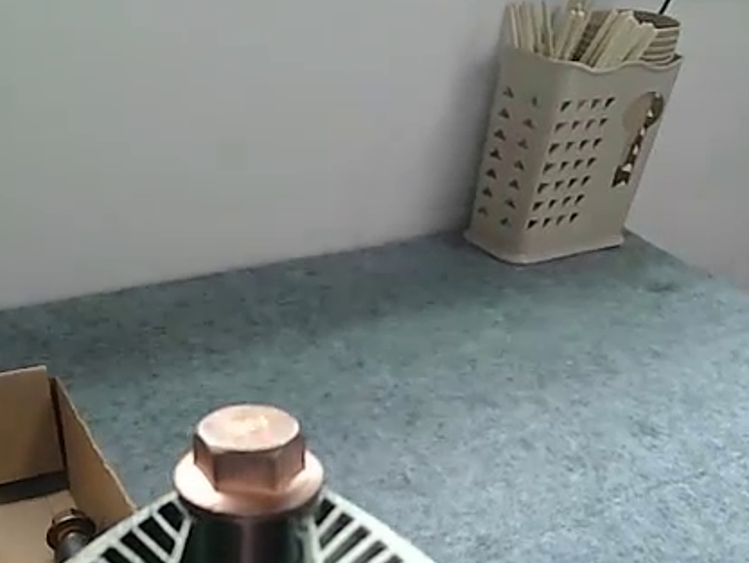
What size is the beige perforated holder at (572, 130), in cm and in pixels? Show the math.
Actual size ≈ 15.1 cm
Edges: (551, 258), (588, 69)
Size in pixels = √((588 - 551)² + (258 - 69)²) = 193 px
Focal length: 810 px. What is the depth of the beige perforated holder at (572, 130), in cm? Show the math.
Depth = focal length × actual size / size in pixels = 810 × 15.1 / 193 = 63.4 cm
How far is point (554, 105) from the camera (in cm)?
58.5
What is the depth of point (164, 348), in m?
0.495
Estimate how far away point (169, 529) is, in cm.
11.4
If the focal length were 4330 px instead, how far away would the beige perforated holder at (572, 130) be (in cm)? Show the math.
Depth = focal length × actual size / size in pixels = 4330 × 15.1 / 193 = 338.8 cm
